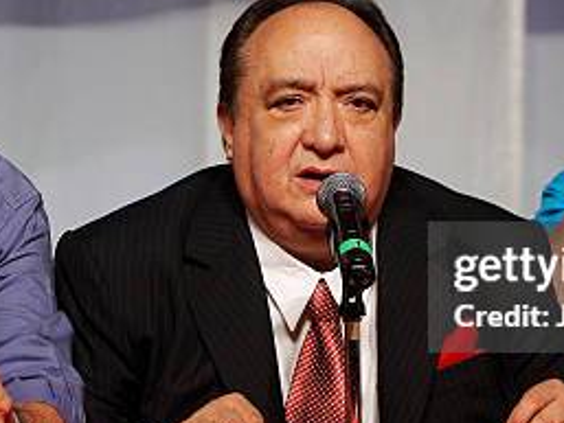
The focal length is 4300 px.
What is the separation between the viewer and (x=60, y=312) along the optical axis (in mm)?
6578

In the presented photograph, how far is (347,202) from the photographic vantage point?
539cm

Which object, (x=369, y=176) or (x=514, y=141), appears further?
(x=514, y=141)

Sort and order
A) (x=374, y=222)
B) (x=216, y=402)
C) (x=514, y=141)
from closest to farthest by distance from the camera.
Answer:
(x=216, y=402) → (x=374, y=222) → (x=514, y=141)

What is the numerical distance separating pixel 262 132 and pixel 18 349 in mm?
665

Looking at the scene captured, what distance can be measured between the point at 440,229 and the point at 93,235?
0.56m

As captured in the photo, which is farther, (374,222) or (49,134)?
(49,134)

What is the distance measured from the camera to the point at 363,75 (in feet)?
21.8

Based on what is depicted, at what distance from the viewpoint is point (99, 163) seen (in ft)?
32.7

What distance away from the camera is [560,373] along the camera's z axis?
261 inches

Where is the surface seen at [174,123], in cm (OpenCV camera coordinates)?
(-25, -20, 991)

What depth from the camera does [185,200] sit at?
270 inches

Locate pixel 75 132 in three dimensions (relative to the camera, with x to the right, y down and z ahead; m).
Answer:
(-0.48, -0.18, 9.95)

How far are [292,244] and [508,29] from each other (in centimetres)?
301

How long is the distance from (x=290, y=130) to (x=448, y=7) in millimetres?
3116

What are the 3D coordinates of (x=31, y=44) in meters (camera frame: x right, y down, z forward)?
(-0.58, -0.39, 9.94)

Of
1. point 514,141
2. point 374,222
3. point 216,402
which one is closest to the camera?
point 216,402

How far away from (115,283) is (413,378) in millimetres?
497

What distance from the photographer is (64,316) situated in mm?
6492

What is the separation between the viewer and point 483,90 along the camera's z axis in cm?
963

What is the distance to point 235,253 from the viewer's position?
663cm

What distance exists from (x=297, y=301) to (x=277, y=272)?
3.6 inches

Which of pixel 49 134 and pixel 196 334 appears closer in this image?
pixel 196 334
